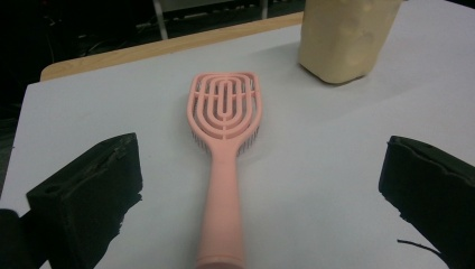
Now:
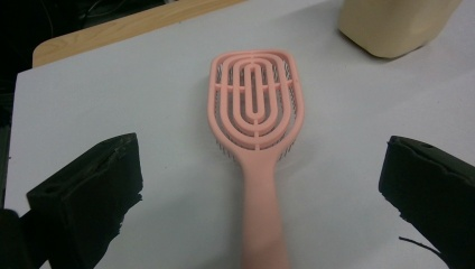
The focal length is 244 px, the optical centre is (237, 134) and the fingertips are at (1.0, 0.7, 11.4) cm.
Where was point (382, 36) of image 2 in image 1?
[329, 65]
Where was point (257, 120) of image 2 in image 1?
[225, 118]
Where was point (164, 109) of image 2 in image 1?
[151, 115]
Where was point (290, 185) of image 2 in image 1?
[250, 171]
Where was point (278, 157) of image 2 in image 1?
[240, 144]
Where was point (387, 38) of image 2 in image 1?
[332, 67]
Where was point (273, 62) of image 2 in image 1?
[242, 79]
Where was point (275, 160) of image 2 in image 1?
[237, 147]
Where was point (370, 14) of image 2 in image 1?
[318, 49]
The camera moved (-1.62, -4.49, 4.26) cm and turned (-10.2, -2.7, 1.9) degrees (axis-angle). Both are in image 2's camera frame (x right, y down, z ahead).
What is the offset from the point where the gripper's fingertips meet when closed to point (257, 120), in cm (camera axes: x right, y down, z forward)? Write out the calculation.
In image 1: (225, 118)
Lens distortion: small
With the camera's turn undone = (225, 118) rotated by (10.2, 2.7, -1.9) degrees = (235, 74)
Shift in y = 74 - 120 = -46 px
Pixels from centre = 74 - 134 = -60 px
Depth = (focal length * move down - pixels from centre * move ahead) / shift = (244 * (-4.49) - (-60) * 4.26) / (-46) = (-1095.56 - (-255.6)) / (-46) = -839.96 / (-46) = 18.3 cm
Right of the camera = (x - centre x) * depth / focal length = (257 - 237) * 18.3 / 244 = 1.5 cm
Down from the camera = (y - centre y) * depth / focal length = (120 - 134) * 18.3 / 244 = -1.1 cm
Offset = (right, down, depth) - fingertips = (1.5, -1.1, 18.3) - (1.0, 0.7, 11.4) = (0.5, -1.8, 6.9) cm
Between the fingers? no
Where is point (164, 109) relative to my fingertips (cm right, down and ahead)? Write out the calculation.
In image 1: (151, 115)
Lens distortion: small
With the camera's turn undone = (151, 115) rotated by (10.2, 2.7, -1.9) degrees = (160, 74)
Shift in y = 74 - 109 = -35 px
Pixels from centre = 74 - 134 = -60 px
Depth = (focal length * move down - pixels from centre * move ahead) / shift = (244 * (-4.49) - (-60) * 4.26) / (-35) = (-1095.56 - (-255.6)) / (-35) = -839.96 / (-35) = 24.0 cm
Right of the camera = (x - centre x) * depth / focal length = (164 - 237) * 24.0 / 244 = -7.2 cm
Down from the camera = (y - centre y) * depth / focal length = (109 - 134) * 24.0 / 244 = -2.5 cm
Offset = (right, down, depth) - fingertips = (-7.2, -2.5, 24.0) - (1.0, 0.7, 11.4) = (-8.2, -3.2, 12.6) cm
Between the fingers? no
